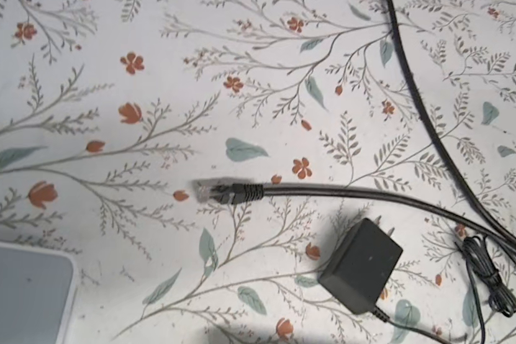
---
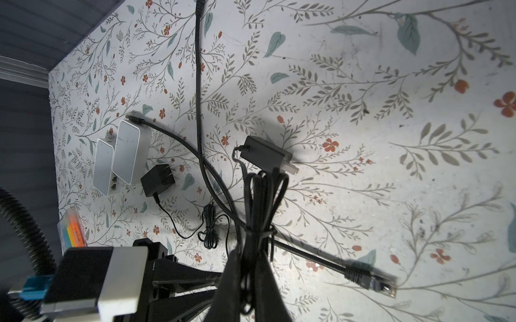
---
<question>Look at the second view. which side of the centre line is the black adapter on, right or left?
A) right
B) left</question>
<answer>B) left</answer>
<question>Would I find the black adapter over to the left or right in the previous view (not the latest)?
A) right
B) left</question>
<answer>A) right</answer>
